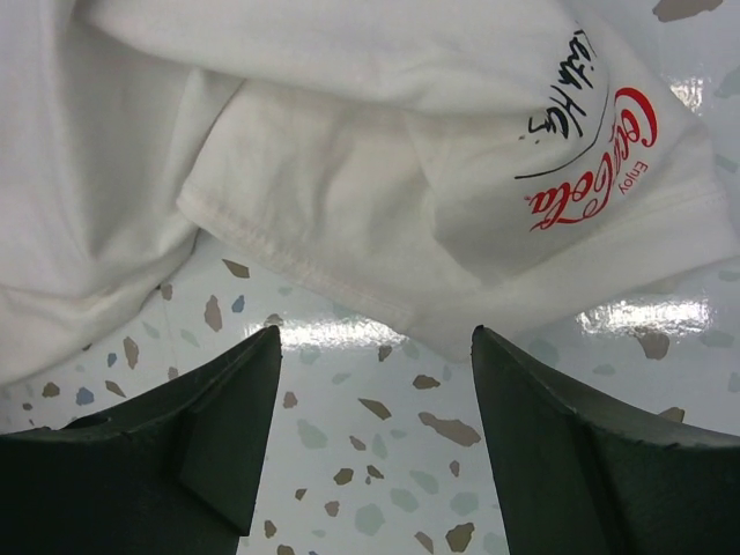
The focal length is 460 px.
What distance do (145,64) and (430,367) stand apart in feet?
0.598

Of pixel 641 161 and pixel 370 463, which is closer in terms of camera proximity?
pixel 641 161

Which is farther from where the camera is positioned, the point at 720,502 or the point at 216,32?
the point at 216,32

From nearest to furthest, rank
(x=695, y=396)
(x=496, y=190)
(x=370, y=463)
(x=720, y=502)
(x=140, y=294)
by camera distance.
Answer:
(x=720, y=502) < (x=496, y=190) < (x=695, y=396) < (x=370, y=463) < (x=140, y=294)

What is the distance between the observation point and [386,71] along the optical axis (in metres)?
0.140

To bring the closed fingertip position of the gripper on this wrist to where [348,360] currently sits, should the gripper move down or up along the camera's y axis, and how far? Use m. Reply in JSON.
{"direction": "down", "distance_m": 0.021}

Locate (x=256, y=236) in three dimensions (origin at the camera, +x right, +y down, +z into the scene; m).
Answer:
(-0.052, -0.020, 0.193)

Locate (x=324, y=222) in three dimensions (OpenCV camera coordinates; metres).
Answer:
(-0.024, -0.027, 0.198)

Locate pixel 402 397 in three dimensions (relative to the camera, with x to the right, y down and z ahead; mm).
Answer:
(12, 57, 229)

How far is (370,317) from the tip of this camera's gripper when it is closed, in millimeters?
71

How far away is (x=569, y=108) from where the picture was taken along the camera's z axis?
13.1cm

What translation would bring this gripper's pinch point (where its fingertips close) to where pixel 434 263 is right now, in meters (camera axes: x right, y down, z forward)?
(0.027, -0.028, 0.062)

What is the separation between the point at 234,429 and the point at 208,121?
141 millimetres

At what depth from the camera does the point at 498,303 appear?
0.205 metres

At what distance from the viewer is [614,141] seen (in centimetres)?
14.4

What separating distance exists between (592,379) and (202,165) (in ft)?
0.624

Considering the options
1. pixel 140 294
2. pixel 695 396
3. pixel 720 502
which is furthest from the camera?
pixel 140 294

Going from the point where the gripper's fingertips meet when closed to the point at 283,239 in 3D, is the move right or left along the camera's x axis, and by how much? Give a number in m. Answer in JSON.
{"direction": "left", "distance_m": 0.040}

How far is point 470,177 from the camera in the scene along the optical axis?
0.155 m

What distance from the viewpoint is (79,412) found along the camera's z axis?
311mm

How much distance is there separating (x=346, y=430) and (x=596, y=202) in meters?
0.167

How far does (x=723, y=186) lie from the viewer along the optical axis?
0.171m

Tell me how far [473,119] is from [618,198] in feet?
0.186

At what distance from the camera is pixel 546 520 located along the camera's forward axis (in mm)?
85

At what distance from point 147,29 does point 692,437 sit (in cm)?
19.2

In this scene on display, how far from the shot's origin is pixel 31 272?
263mm

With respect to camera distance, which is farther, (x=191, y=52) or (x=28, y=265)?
(x=28, y=265)
